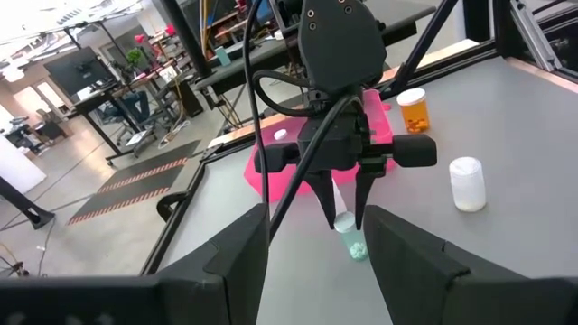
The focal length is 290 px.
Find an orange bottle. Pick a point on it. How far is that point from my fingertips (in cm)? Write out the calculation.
Where the fingertips would meet: at (318, 216), depth ≈ 11.0 cm
Orange bottle: at (414, 110), depth ≈ 48.1 cm
Ahead = object depth − fingertip depth = 48.1 − 11.0 = 37.1 cm
Right of the fingertips ≈ 19.4 cm
Down from the fingertips ≈ -10.9 cm
Straight-line distance = √(ahead² + right² + down²) = √(37.1² + 19.4² + (-10.9)²) = 43.3 cm
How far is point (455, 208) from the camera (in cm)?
35.3
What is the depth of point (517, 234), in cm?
29.8
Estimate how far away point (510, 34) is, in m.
0.547
